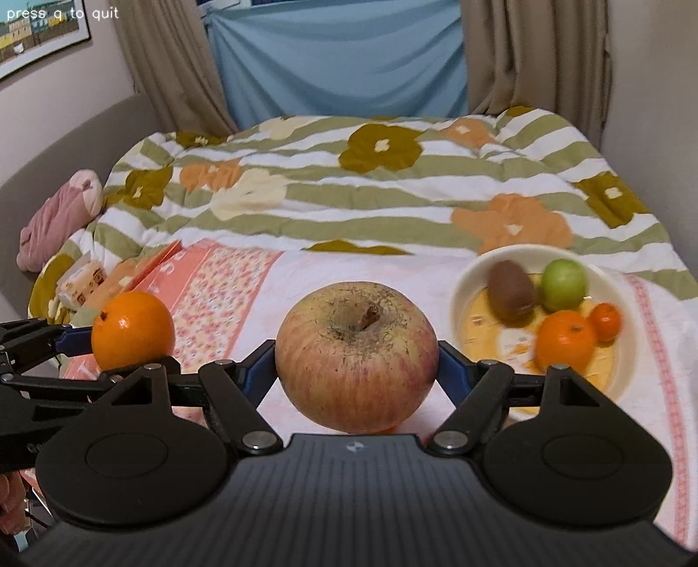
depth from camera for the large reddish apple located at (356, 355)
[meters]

0.105

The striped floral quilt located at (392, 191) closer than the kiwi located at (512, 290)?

no

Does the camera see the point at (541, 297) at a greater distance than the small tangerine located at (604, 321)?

yes

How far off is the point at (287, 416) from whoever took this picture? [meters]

0.251

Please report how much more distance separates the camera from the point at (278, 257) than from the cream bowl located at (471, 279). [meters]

0.106

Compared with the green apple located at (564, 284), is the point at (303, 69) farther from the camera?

yes

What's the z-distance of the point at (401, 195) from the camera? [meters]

0.766

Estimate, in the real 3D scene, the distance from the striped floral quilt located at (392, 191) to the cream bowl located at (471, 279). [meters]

0.522

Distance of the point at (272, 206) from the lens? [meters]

0.823

